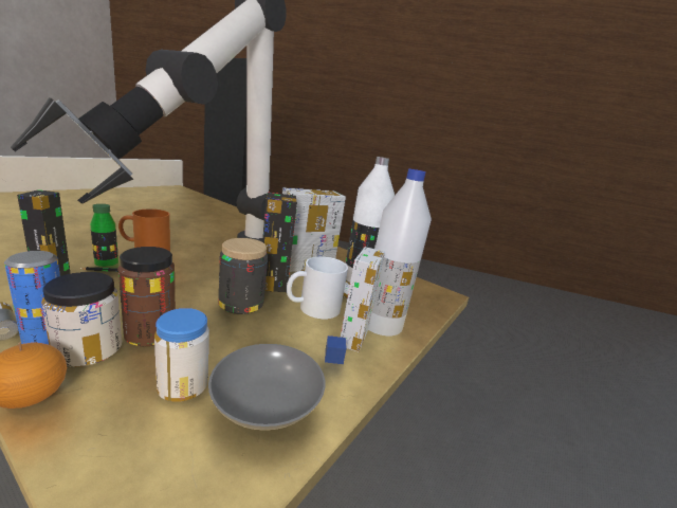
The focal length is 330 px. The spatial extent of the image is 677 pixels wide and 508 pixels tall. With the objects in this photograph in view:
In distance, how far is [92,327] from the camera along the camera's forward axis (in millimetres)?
443

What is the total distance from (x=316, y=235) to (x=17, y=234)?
0.726 metres

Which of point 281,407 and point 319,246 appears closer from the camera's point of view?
point 281,407

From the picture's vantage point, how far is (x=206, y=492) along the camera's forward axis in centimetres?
33.4

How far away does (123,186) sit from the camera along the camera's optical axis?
1.363m

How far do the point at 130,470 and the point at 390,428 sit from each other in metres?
1.132

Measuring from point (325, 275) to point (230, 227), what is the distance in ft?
1.953

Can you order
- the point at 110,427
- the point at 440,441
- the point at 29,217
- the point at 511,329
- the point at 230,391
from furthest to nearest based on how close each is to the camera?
the point at 511,329 → the point at 440,441 → the point at 29,217 → the point at 230,391 → the point at 110,427

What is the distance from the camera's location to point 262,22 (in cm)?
71.6

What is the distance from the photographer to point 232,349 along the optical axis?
53.9 cm

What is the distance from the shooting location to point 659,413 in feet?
5.332

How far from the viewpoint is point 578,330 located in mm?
2318

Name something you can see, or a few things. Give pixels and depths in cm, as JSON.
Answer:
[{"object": "jar", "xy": [83, 316], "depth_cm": 43.0}, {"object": "mug", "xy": [148, 228], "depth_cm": 78.6}, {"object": "box", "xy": [278, 238], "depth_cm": 69.8}]

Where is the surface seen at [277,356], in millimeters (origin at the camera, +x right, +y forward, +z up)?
(-93, 509, -156)

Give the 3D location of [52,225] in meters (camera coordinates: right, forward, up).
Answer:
(-0.518, 0.603, 0.051)

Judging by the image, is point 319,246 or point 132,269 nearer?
point 132,269

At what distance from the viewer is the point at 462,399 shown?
1502 mm

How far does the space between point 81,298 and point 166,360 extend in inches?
5.59
